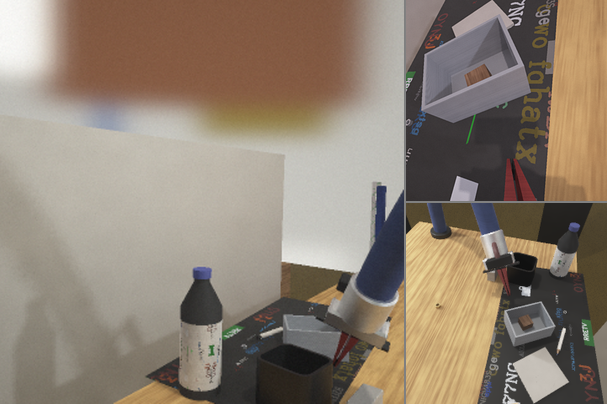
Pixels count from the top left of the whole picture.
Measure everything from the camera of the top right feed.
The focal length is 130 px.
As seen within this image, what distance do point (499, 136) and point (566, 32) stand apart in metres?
0.17

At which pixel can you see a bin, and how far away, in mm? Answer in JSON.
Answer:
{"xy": [465, 59], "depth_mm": 196}

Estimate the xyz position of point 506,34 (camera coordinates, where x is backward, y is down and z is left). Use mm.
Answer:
(-140, -72, 0)

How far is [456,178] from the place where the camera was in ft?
0.48

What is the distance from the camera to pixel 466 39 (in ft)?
0.56

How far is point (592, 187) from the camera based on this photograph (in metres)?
0.11

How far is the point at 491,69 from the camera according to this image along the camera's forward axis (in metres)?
0.19

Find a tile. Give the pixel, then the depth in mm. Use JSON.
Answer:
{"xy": [481, 18], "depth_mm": 255}

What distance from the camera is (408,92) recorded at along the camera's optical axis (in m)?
0.23

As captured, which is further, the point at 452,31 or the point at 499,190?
the point at 452,31

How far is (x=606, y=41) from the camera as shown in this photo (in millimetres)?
164

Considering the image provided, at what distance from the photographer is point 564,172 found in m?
0.12

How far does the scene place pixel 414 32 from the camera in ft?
1.80

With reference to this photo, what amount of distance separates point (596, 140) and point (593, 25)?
0.15m

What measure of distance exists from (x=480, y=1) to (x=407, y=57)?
448 millimetres

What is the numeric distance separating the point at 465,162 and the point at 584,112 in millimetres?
146

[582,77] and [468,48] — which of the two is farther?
[468,48]

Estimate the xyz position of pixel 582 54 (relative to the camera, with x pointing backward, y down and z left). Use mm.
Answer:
(-166, -58, -94)

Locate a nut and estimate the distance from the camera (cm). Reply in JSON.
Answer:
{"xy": [408, 122], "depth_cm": 20.3}

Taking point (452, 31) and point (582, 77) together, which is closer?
point (582, 77)
